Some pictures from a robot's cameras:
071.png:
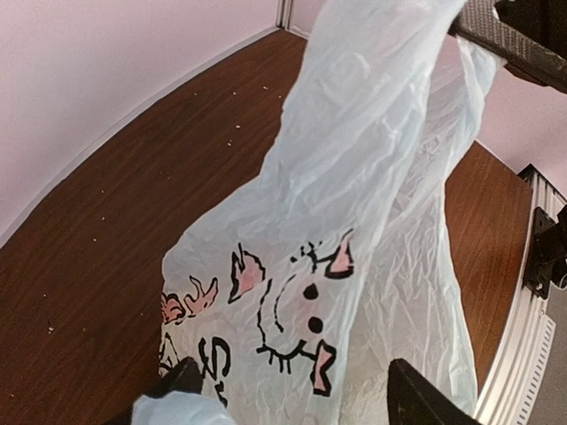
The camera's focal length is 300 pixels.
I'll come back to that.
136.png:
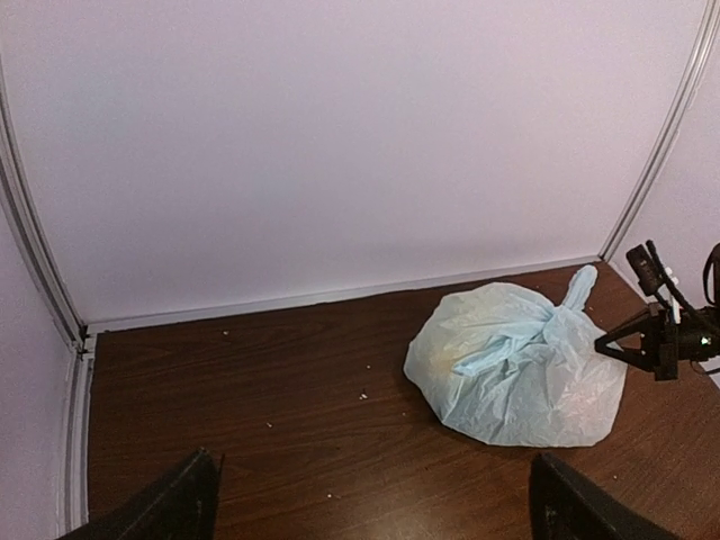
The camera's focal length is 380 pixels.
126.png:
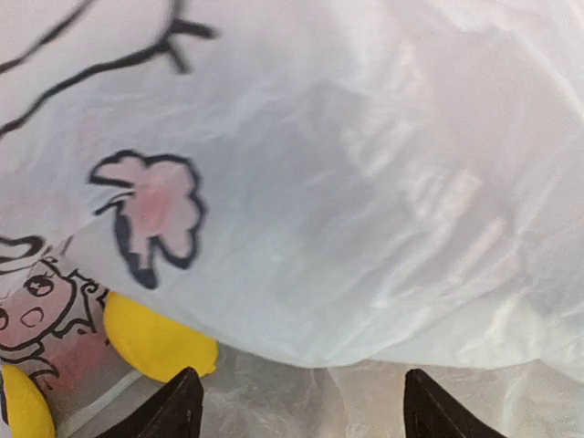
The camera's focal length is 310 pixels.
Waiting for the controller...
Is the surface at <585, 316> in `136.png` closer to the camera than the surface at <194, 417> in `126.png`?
no
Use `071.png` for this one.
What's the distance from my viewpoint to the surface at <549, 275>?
around 40.2 centimetres
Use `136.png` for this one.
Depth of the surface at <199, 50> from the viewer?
around 32.2 centimetres
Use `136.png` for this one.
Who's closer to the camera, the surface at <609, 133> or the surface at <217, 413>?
the surface at <217, 413>
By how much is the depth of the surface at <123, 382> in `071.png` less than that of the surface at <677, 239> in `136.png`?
41.8 centimetres
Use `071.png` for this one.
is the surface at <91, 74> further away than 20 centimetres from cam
yes
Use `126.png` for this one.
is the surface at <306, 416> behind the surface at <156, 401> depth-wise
yes
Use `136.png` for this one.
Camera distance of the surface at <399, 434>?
around 43.7 centimetres
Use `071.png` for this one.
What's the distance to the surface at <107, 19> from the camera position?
around 30.8 centimetres
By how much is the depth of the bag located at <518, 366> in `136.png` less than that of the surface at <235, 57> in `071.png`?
12.4 centimetres
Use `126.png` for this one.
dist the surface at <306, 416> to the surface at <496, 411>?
around 21.6 centimetres
